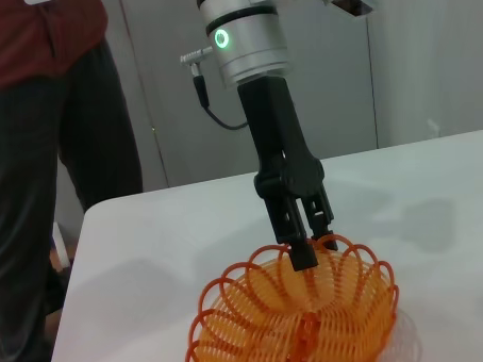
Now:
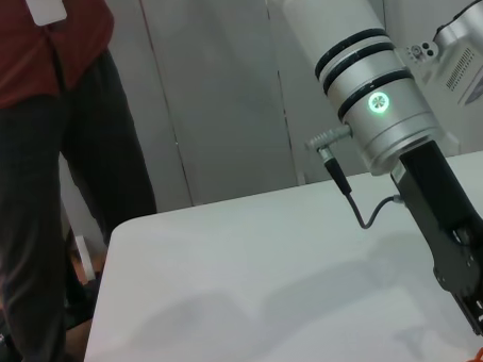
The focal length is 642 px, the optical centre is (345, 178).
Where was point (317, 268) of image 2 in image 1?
hidden
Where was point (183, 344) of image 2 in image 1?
[157, 322]
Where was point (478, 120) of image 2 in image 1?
[458, 106]
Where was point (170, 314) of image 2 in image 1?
[144, 292]
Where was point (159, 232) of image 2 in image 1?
[133, 212]
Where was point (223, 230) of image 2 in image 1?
[200, 210]
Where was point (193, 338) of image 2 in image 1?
[167, 315]
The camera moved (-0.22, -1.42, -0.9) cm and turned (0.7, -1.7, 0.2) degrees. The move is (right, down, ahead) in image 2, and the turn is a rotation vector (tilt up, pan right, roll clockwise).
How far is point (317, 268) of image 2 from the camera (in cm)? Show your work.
Match in image 1: hidden, so can't triangulate
Depth by eye ≈ 62.5 cm
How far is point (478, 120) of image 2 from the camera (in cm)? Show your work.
Match in image 1: (458, 106)
Lens distortion: small
Without the rotation = (458, 106) rotated by (-0.7, 1.7, -0.2) degrees = (477, 113)
Parallax in y = 113 - 120 = -7 px, too small to triangulate
Depth by eye ≈ 144.7 cm
